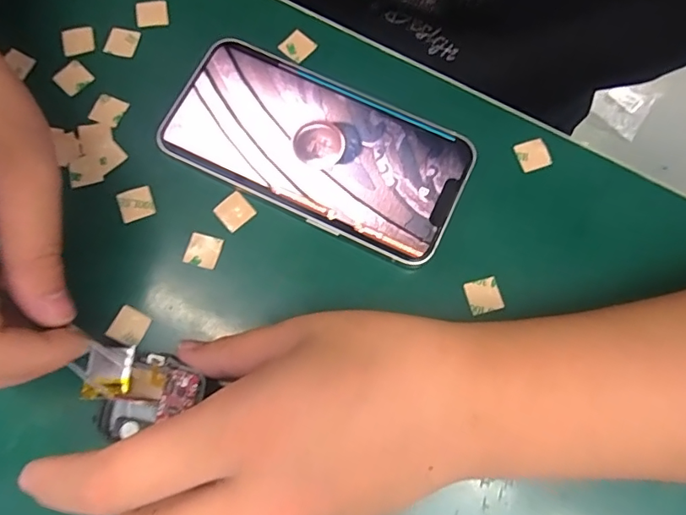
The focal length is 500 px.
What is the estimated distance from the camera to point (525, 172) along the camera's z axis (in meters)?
0.253

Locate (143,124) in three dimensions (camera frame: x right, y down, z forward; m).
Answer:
(-0.101, -0.067, 0.252)

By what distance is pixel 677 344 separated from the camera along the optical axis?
0.178 metres

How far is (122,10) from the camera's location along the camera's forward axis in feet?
0.883

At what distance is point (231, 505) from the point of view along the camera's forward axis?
0.151 meters

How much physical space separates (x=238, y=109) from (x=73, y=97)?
0.087 meters

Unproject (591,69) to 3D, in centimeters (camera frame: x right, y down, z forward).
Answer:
(12.4, -9.3, 24.9)

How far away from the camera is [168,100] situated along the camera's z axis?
25.2 centimetres

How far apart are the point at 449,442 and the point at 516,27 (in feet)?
0.644

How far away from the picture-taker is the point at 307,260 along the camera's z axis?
24.2 centimetres

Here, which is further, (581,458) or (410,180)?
(410,180)

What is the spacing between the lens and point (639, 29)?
8.34 inches

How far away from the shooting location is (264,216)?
0.794 ft

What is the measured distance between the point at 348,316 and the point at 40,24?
0.232 meters

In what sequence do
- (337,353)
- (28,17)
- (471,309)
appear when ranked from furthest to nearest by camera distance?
(28,17)
(471,309)
(337,353)

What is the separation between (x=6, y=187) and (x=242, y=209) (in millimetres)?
97

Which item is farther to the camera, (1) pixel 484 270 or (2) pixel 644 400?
(1) pixel 484 270

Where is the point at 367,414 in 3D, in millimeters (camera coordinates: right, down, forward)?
(8, 50, 159)

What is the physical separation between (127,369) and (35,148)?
9.2 centimetres

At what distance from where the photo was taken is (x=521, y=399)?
0.170 m

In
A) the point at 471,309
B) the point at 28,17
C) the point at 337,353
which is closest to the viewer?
the point at 337,353

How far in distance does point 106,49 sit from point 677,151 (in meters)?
1.214

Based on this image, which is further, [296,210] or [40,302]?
[296,210]
